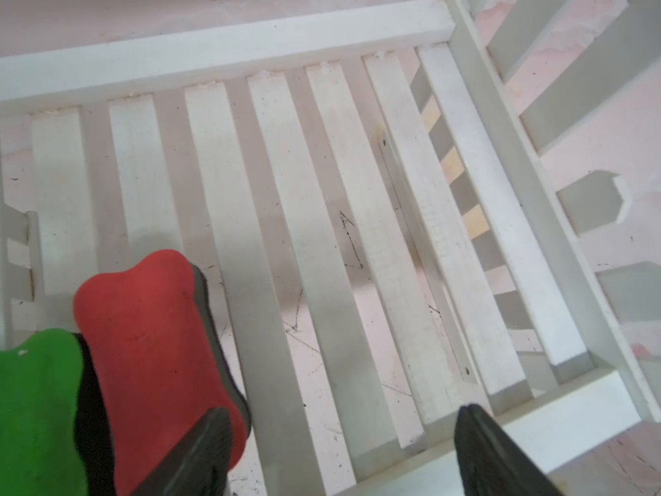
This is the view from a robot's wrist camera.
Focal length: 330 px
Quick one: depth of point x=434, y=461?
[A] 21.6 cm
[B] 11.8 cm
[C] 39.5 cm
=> B
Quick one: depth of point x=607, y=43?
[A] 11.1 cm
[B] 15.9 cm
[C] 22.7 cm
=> A
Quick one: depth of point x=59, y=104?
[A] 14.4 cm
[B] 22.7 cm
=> A
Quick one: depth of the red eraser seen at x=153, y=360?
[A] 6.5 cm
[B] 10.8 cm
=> B
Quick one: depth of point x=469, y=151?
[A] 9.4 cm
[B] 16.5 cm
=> B
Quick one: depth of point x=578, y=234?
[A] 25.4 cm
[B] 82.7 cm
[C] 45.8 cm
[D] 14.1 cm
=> D
